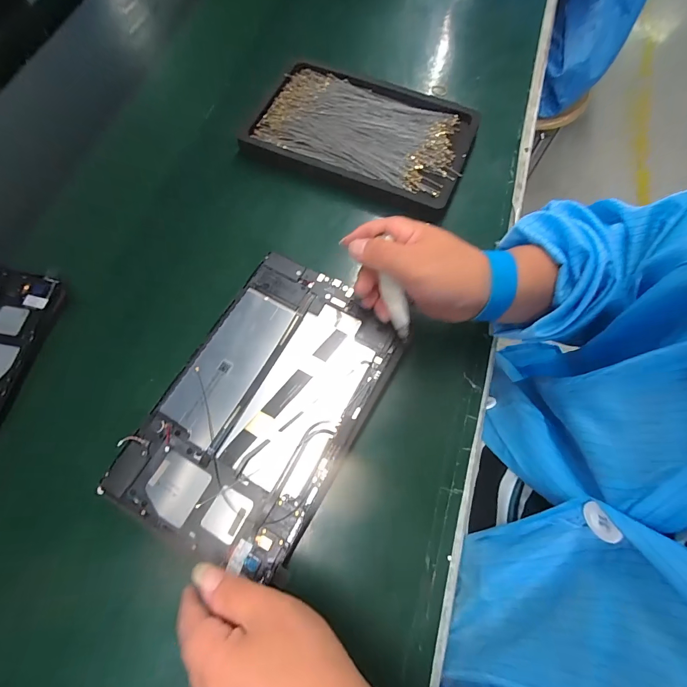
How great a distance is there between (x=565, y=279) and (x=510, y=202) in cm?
18.6

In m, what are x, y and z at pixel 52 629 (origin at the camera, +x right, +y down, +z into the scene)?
(-0.213, 0.209, 0.255)

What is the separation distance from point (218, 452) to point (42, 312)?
0.23 meters

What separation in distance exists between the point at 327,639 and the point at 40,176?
83.9cm

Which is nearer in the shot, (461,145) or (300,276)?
(300,276)

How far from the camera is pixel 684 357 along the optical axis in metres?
0.17

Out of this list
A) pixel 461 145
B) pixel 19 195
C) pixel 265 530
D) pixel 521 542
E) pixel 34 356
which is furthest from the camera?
pixel 19 195

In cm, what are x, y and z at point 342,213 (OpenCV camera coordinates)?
(-0.2, -14.9, 40.0)

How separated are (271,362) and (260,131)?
0.28m

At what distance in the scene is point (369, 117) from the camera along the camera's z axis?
0.40 metres

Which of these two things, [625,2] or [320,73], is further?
[625,2]

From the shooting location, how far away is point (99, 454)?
1.003 ft

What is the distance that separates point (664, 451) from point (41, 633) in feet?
1.36

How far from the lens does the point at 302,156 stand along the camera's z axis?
38.3cm

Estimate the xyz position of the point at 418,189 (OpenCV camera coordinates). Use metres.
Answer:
(0.081, -0.166, 0.376)

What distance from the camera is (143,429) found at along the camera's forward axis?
279mm

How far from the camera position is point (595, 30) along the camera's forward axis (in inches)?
26.44

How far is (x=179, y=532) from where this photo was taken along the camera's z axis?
0.25 metres

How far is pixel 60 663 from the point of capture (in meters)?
0.25

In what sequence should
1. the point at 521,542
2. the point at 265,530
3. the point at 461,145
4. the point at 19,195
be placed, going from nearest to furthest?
the point at 521,542
the point at 265,530
the point at 461,145
the point at 19,195

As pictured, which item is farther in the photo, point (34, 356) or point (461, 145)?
point (461, 145)

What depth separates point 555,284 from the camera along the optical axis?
0.25 metres

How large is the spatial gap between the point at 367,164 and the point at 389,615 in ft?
1.36
